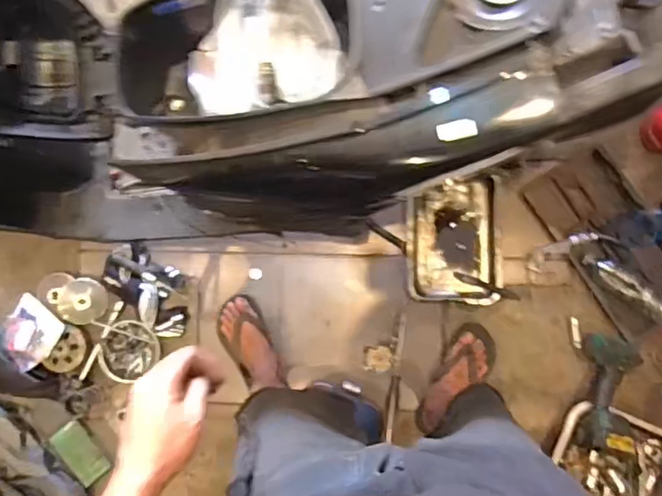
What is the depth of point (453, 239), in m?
1.286
